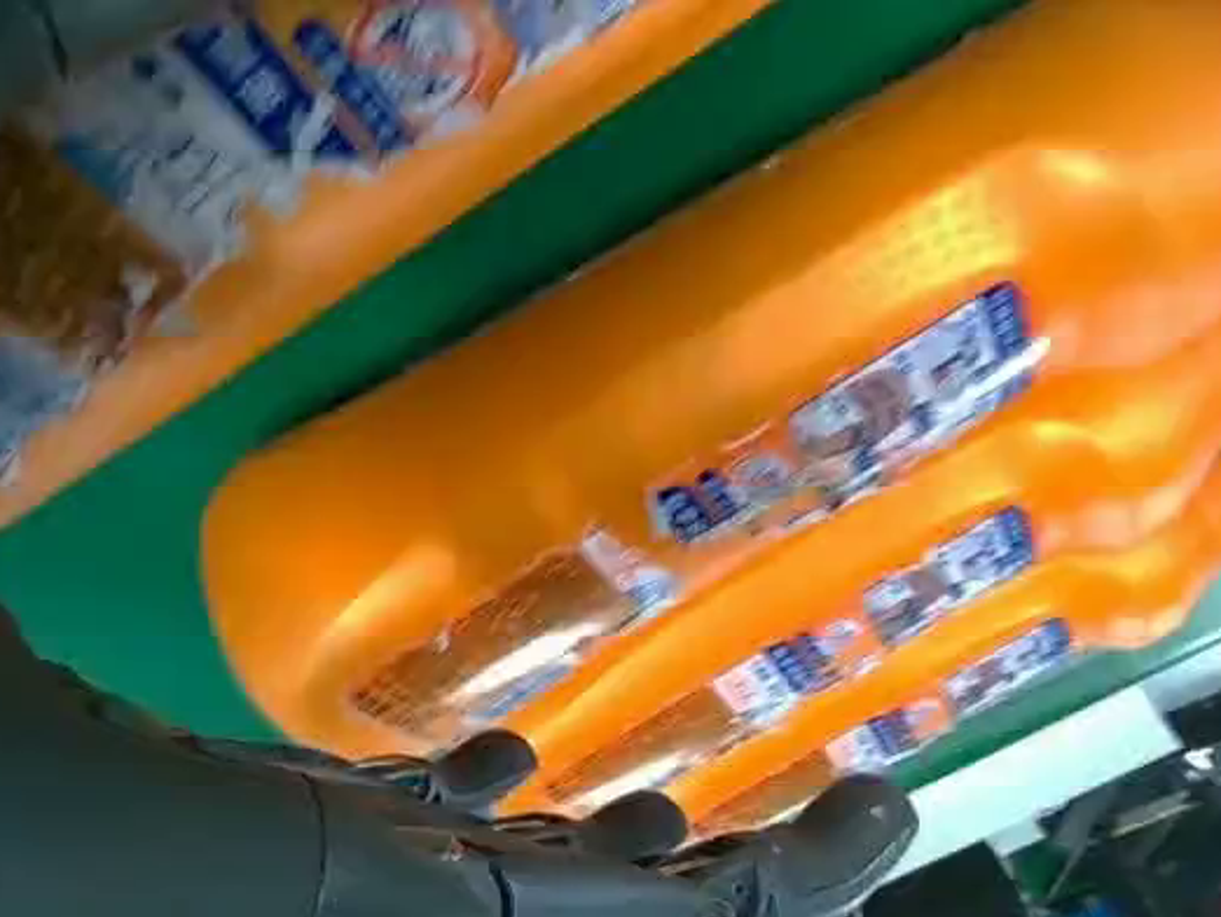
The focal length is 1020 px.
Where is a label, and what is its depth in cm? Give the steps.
Position in the image: (808, 466)
Opposite edges: (677, 542), (1028, 333)
Apparent size = √((1028 − 677)² + (542 − 333)²) = 409 px
Real size ≈ 7.4 cm
Depth = focal length × real size / apparent size = 1020 × 7.4 / 409 = 18.5 cm
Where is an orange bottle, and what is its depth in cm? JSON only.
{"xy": [1028, 216], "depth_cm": 16.9}
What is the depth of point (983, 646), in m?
0.311
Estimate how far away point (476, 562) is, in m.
0.189
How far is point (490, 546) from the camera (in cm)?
18.7
